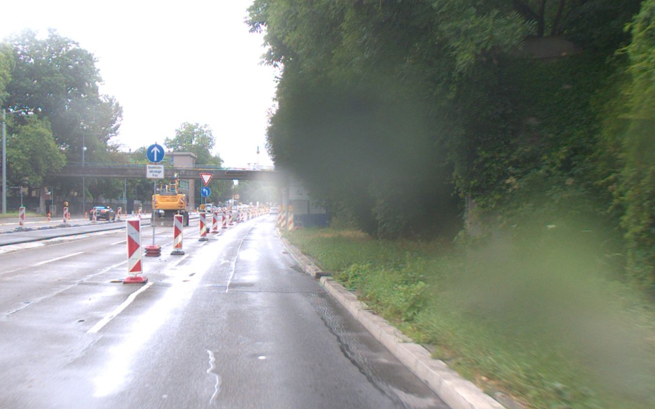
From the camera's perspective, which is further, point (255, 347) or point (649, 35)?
point (649, 35)

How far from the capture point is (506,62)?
16.7 m

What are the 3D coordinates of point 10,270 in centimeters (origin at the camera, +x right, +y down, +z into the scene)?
(-713, 143, 1900)

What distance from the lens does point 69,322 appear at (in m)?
11.1

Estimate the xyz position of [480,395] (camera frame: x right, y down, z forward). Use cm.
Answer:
(115, 138, 664)

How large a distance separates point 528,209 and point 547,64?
314 centimetres

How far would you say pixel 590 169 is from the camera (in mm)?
15180

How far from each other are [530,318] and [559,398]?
2.60m

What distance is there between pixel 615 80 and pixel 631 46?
4.11 meters

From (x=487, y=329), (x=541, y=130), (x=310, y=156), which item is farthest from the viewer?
(x=310, y=156)

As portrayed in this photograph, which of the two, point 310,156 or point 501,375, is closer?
point 501,375

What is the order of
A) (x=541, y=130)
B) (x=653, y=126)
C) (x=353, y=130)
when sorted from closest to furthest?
(x=653, y=126), (x=541, y=130), (x=353, y=130)

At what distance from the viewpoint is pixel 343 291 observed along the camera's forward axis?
1484cm

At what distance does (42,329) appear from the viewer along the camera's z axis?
10517 mm

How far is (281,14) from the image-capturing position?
16600 mm

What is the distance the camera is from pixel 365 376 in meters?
7.94

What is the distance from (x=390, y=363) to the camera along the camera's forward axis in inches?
342

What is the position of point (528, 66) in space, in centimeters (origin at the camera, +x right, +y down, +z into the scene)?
(378, -250, 1666)

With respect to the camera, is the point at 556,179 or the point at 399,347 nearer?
the point at 399,347

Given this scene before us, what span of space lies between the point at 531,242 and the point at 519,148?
1.63 metres

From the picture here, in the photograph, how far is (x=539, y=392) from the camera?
6.43 metres

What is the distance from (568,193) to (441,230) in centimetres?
1549

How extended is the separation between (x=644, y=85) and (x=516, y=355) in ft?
19.9
